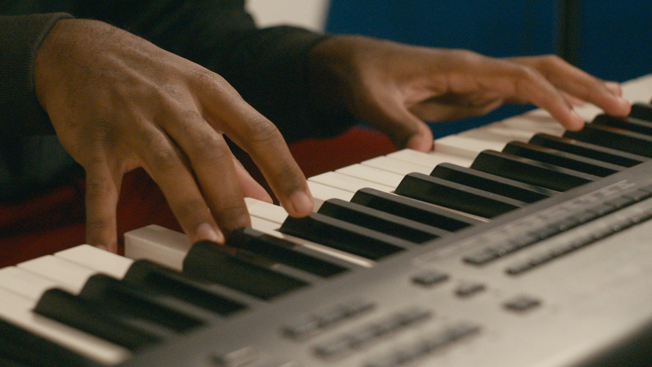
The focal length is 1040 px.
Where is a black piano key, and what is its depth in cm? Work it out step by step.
Location: (344, 236)
Opposite edges: (283, 222), (412, 245)
Span in the image = √((412 − 283)² + (245 − 222)²) = 131 px
Physical span ≈ 7.2 cm
Depth = focal length × physical span / span in the image = 1040 × 7.2 / 131 = 57.2 cm
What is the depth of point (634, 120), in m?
0.798
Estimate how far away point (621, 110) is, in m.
0.806
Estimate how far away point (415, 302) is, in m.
0.478
